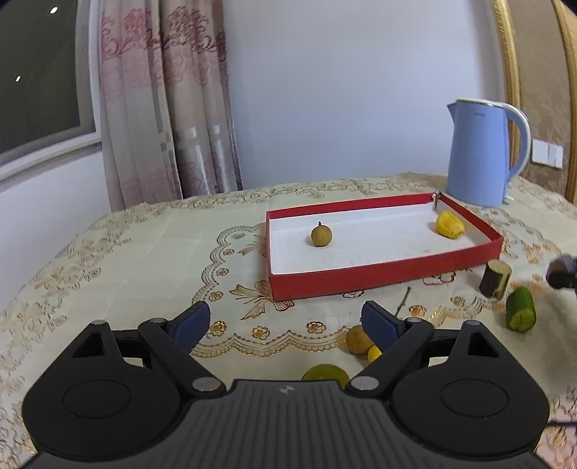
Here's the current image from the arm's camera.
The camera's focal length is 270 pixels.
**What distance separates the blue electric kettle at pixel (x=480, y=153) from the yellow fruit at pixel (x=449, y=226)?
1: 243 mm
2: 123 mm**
1: 243 mm

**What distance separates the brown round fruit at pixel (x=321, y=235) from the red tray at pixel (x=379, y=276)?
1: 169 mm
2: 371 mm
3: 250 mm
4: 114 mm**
4: 114 mm

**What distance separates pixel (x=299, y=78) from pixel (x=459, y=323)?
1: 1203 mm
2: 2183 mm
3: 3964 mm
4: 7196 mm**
1: 1203 mm

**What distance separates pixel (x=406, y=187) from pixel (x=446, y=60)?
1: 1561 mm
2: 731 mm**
2: 731 mm

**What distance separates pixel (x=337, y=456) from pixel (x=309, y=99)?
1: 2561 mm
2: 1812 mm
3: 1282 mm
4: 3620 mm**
3: 1282 mm

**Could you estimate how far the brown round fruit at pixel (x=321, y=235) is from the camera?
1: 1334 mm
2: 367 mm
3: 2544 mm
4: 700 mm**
2: 367 mm

